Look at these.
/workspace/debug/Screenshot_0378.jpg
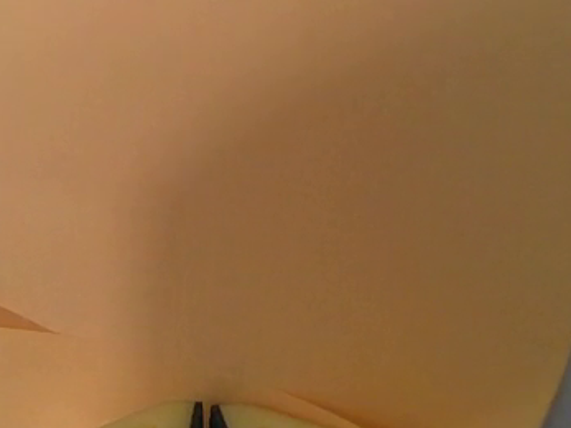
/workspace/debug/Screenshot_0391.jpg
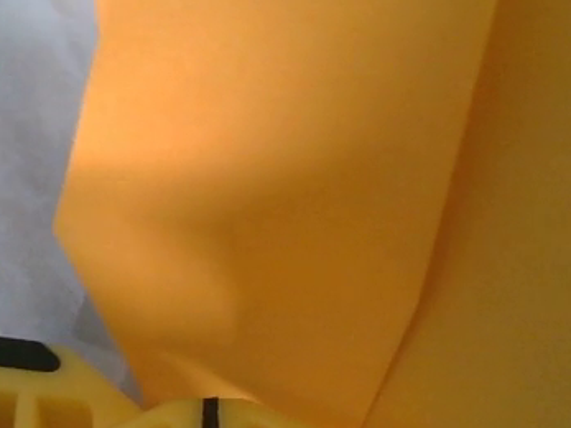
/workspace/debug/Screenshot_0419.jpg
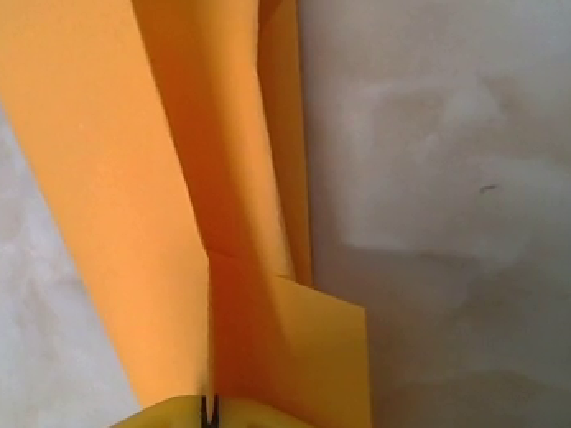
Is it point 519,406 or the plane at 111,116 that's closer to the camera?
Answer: point 519,406
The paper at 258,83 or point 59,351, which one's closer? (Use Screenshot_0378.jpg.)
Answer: the paper at 258,83
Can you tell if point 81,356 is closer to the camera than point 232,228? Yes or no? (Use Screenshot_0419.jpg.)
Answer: no
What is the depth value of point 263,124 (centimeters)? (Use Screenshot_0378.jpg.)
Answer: 7.8 centimeters
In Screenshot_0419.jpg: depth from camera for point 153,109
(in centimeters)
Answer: 9.6 centimeters
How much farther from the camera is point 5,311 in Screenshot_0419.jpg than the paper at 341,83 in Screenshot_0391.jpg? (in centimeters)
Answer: 5.1 centimeters
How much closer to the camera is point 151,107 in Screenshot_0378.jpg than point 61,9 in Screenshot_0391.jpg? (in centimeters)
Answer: 2.7 centimeters
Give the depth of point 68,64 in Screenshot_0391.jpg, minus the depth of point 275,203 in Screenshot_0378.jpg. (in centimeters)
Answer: 3.4 centimeters
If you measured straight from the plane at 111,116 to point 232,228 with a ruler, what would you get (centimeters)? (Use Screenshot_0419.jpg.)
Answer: 2.8 centimeters
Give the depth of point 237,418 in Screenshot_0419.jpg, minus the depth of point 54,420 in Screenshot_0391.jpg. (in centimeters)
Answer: -2.5 centimeters
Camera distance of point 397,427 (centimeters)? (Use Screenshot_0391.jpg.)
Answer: 8.8 centimeters
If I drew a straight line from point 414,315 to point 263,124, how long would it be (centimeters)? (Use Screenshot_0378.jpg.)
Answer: 2.8 centimeters
